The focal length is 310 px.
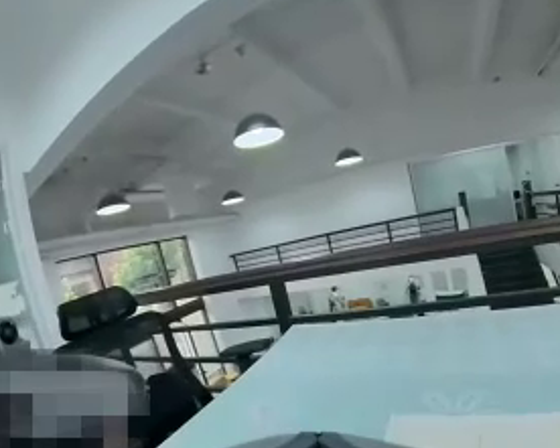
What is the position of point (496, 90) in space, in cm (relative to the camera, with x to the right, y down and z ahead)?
(425.1, -290.6, 523.8)

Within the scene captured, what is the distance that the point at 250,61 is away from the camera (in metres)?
4.118

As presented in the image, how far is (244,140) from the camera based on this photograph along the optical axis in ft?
10.616

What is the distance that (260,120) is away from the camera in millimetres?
3111

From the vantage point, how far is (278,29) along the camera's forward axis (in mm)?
3705

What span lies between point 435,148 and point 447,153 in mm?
267

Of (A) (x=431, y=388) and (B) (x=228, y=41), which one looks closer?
(A) (x=431, y=388)

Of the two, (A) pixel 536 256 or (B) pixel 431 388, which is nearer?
(B) pixel 431 388

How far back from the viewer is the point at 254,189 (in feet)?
24.022

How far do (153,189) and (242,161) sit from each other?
225.4 centimetres

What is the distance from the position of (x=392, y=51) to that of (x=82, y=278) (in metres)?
6.897

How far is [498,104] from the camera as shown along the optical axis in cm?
526.6

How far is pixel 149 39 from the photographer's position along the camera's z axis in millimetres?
1427

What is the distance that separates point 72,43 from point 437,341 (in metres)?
2.693

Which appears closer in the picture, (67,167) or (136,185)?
(67,167)

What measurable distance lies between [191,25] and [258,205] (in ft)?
20.216

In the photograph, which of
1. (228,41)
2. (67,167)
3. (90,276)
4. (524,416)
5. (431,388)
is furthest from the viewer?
(90,276)

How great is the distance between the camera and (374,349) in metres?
0.713

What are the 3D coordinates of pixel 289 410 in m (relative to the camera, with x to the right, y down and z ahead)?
(0.012, 0.372, 0.541)

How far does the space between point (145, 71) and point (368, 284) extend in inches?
220.31

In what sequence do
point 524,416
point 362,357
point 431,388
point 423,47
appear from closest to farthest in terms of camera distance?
point 524,416 → point 431,388 → point 362,357 → point 423,47

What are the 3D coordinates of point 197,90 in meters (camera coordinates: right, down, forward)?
(-1.223, -1.995, 4.463)

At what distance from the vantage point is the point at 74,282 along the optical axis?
17.683 ft
